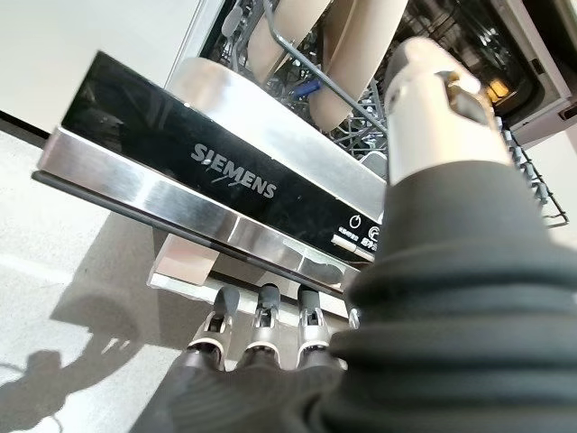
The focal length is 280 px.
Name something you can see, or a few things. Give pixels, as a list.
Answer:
- black control strip (224, 172)
- plates (348, 55)

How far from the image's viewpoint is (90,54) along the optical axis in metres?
0.428

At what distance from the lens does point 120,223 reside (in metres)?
0.609

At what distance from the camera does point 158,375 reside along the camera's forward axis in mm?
548
